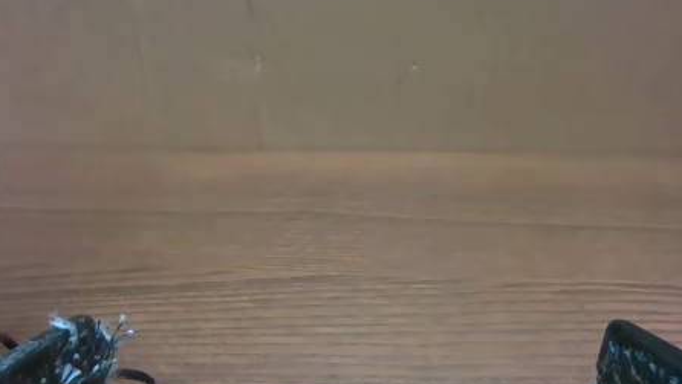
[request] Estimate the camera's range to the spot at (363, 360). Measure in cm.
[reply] 33.2 centimetres
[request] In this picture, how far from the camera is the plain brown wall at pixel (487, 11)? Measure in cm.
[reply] 53.3 centimetres
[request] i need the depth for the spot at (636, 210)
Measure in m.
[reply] 0.475 metres
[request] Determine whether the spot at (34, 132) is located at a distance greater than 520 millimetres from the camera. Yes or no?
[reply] yes
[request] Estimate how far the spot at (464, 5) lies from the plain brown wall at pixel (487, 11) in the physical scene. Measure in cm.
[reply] 2.6 centimetres
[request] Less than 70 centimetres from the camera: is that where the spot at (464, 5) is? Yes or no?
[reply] yes
